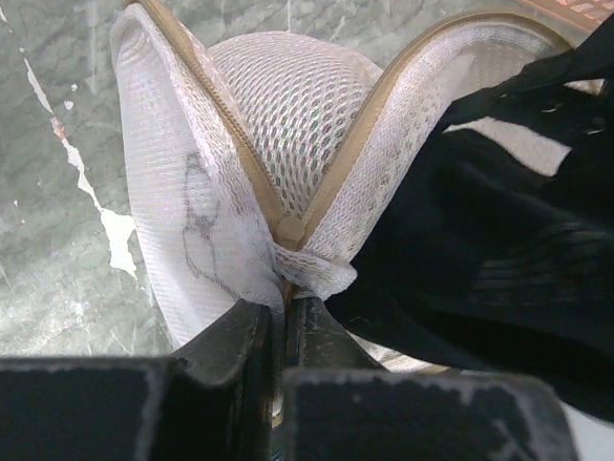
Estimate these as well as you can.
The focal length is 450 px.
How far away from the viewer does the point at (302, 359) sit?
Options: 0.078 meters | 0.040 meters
0.078 meters

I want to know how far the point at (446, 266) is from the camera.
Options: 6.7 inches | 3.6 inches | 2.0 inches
6.7 inches

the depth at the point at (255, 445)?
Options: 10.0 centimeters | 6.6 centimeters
6.6 centimeters

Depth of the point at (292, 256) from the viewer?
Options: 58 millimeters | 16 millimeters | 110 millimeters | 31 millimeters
110 millimeters

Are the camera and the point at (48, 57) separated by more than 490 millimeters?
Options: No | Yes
No

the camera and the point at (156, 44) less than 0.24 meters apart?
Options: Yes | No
Yes

